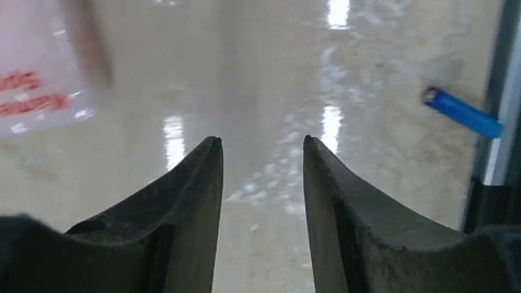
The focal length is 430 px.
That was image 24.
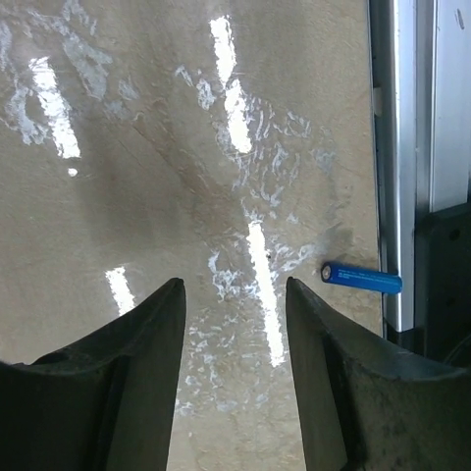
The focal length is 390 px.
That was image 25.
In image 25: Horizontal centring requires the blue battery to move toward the left.
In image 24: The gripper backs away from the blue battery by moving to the left.
